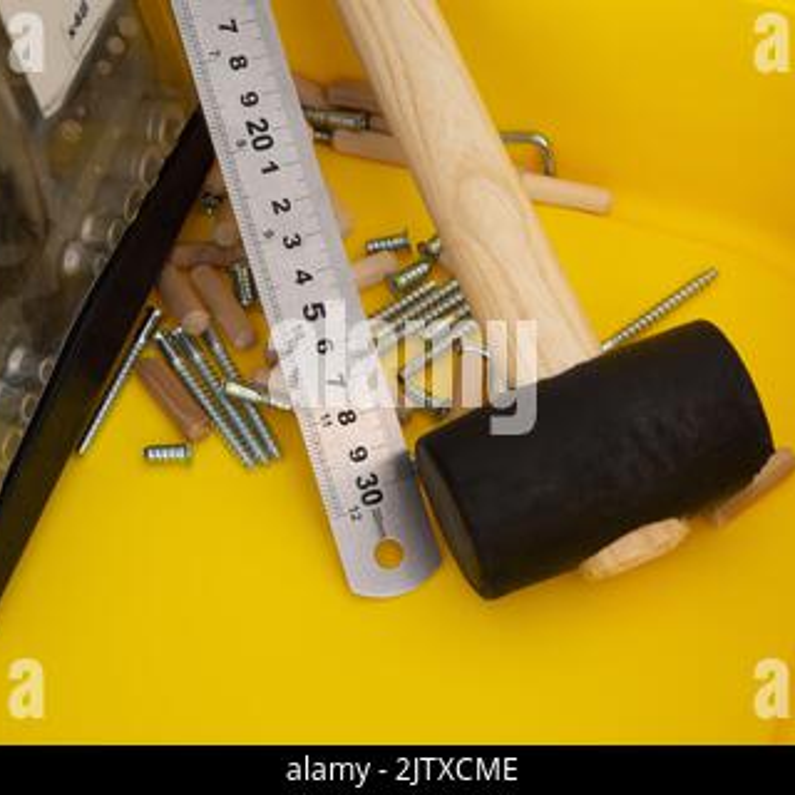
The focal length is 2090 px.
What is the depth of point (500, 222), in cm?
52.1
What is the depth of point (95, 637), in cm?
53.8
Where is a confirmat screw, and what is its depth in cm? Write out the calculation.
Pixel: (120, 378)
Edges: (80, 453), (157, 309)
Apparent size = √((157 − 80)² + (453 − 309)²) = 163 px
Real size ≈ 4.5 cm
Distance from the camera = focal length × real size / apparent size = 2090 × 4.5 / 163 = 57.7 cm
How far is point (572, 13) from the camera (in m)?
0.570
